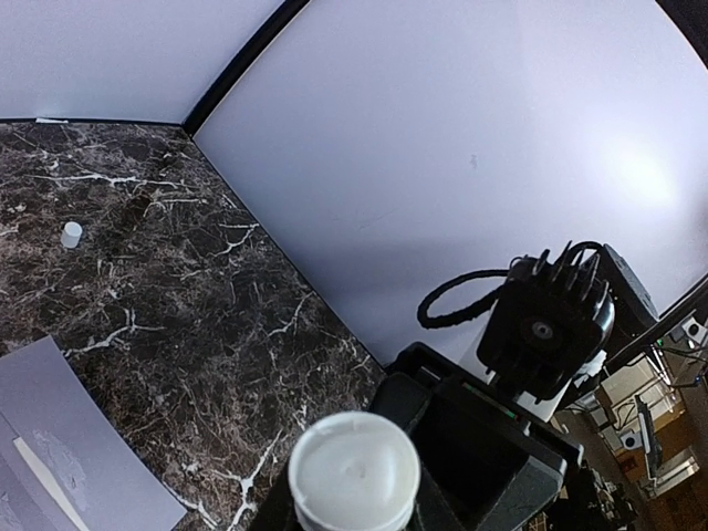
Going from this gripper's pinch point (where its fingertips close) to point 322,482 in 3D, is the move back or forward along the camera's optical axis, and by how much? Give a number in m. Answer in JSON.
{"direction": "back", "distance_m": 0.037}

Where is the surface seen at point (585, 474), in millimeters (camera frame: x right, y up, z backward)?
(2219, -1904, -2648)

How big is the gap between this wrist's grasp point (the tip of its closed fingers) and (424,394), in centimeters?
6.6

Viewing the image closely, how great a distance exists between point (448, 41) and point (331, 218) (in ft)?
1.41

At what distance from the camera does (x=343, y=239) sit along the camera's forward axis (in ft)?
2.56

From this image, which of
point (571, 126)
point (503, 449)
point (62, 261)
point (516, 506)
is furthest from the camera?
point (571, 126)

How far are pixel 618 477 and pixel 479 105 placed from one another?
5421 millimetres

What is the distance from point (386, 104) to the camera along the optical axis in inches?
27.14

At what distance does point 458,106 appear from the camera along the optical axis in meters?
0.65

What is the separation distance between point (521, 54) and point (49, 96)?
0.83 m

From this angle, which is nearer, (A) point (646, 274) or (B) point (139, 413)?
(B) point (139, 413)

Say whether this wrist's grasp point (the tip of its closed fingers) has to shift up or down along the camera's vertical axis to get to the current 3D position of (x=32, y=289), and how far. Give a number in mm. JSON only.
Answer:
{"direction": "up", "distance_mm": 31}

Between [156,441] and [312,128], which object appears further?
[312,128]

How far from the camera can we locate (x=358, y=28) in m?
0.67

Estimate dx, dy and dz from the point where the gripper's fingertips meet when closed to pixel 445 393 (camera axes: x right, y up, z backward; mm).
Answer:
(41, 0, -61)

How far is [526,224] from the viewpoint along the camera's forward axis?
25.84 inches

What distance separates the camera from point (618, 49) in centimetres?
50.9

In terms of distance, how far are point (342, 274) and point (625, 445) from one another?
0.79m

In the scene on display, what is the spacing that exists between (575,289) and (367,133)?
67.1cm

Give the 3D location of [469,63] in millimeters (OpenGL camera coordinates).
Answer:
(235, 383, -619)

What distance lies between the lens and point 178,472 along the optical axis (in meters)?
0.32

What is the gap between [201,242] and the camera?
0.58 meters

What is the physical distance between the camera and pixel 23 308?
0.29 meters

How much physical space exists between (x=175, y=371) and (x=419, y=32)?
2.320 feet

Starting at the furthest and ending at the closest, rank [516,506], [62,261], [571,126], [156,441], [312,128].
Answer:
[312,128]
[571,126]
[62,261]
[156,441]
[516,506]

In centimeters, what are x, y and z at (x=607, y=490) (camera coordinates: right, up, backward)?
(259.5, -220.2, -266.1)

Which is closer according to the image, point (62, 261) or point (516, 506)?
point (516, 506)
